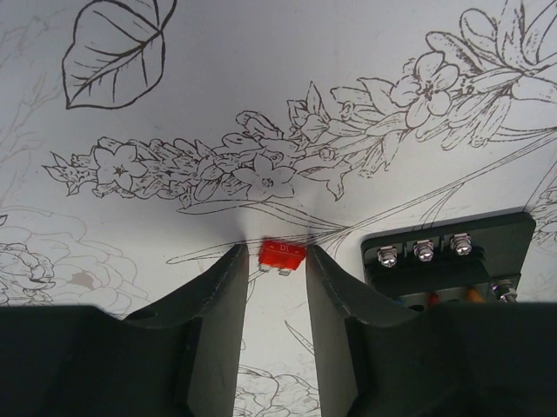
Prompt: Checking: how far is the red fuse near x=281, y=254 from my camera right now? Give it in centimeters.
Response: The depth is 14.8 cm.

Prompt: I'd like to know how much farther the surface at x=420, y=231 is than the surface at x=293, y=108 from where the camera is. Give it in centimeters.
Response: Close to 3.4 cm.

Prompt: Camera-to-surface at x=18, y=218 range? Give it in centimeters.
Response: That's 13.9 cm.

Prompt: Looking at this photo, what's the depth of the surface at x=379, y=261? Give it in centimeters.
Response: About 14.8 cm.

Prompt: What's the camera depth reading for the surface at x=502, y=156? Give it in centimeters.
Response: Estimated at 12.3 cm.

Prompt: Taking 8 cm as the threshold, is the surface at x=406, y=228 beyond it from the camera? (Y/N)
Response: Y

